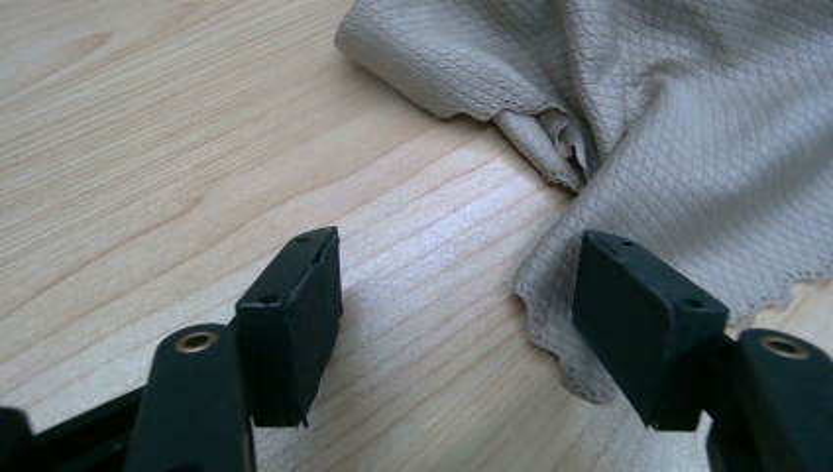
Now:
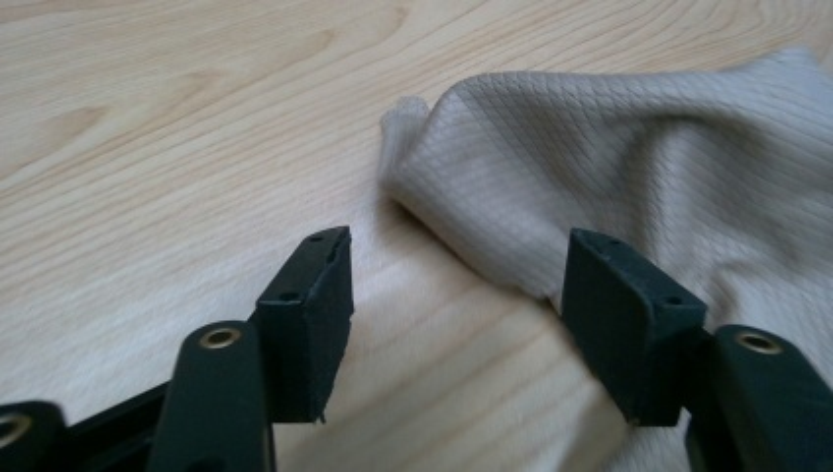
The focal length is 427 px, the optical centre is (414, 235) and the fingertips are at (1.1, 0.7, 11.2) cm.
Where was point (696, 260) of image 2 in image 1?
[627, 65]
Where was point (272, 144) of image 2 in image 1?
[250, 44]
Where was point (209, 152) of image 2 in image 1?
[198, 54]
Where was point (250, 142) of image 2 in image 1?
[232, 44]
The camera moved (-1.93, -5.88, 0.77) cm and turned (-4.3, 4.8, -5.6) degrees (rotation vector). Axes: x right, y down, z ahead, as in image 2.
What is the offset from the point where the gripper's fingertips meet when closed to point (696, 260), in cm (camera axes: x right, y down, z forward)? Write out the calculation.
Same point in image 1: (627, 65)
Lens distortion: small
With the camera's turn undone = (627, 65) rotated by (4.3, -4.8, 5.6) degrees = (607, 54)
Parallax in y = 54 - 260 = -206 px
Pixels from centre = 54 - 235 = -181 px
Depth = (focal length · move down - pixels from centre · move ahead) / parallax = (427 · (-5.88) - (-181) · 0.77) / (-206) = (-2510.76 - (-139.37)) / (-206) = -2371.39 / (-206) = 11.5 cm
Right of the camera = (x - centre x) · depth / focal length = (696 - 414) · 11.5 / 427 = 7.6 cm
Down from the camera = (y - centre y) · depth / focal length = (260 - 235) · 11.5 / 427 = 0.7 cm
Offset = (right, down, depth) - fingertips = (7.6, 0.7, 11.5) - (1.1, 0.7, 11.2) = (6.5, 0.0, 0.3) cm
Would the fingertips close on that exact spot? no
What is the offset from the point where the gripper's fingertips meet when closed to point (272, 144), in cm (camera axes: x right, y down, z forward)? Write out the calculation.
Same point in image 1: (250, 44)
Lens distortion: small
With the camera's turn undone = (250, 44) rotated by (4.3, -4.8, 5.6) degrees = (223, -22)
Parallax in y = -22 - 144 = -166 px
Pixels from centre = -22 - 235 = -257 px
Depth = (focal length · move down - pixels from centre · move ahead) / parallax = (427 · (-5.88) - (-257) · 0.77) / (-166) = (-2510.76 - (-197.89)) / (-166) = -2312.87 / (-166) = 13.9 cm
Right of the camera = (x - centre x) · depth / focal length = (272 - 414) · 13.9 / 427 = -4.6 cm
Down from the camera = (y - centre y) · depth / focal length = (144 - 235) · 13.9 / 427 = -3.0 cm
Offset = (right, down, depth) - fingertips = (-4.6, -3.0, 13.9) - (1.1, 0.7, 11.2) = (-5.7, -3.7, 2.7) cm
Would the fingertips close on that exact spot? no
